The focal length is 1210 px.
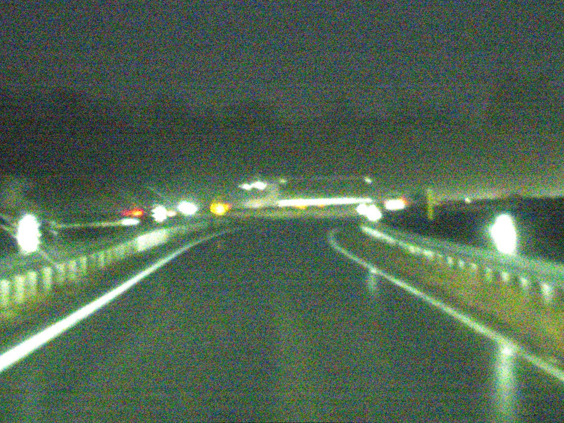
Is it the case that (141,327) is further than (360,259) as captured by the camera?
No

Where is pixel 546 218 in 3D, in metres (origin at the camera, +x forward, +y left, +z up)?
(18.61, -4.07, -0.11)

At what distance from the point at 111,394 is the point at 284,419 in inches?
68.7

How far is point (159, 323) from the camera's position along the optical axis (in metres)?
15.0

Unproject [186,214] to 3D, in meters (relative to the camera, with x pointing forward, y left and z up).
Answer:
(42.33, 3.35, -0.09)

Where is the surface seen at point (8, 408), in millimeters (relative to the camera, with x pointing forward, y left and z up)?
(9170, 2079, -1482)

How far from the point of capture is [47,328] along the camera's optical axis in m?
14.7

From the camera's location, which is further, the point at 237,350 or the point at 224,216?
the point at 224,216

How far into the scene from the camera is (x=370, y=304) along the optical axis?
1894 centimetres

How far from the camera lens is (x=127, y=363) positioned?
11752 mm

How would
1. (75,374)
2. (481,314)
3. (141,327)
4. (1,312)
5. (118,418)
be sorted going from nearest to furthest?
(118,418)
(75,374)
(141,327)
(1,312)
(481,314)

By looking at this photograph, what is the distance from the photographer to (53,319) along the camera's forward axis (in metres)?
16.0

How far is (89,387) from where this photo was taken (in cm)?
1010

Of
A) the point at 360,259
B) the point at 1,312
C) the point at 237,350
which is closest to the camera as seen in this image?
the point at 237,350

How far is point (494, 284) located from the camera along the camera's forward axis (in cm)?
1904

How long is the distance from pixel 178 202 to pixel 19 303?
83.7ft

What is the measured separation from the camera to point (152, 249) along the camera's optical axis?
119 feet

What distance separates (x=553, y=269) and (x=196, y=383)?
262 inches

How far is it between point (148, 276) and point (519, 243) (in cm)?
883

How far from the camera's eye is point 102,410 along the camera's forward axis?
29.5 ft

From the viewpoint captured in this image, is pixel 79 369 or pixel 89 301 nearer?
pixel 79 369

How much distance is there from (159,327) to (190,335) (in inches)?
30.6

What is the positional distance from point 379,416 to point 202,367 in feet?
9.54
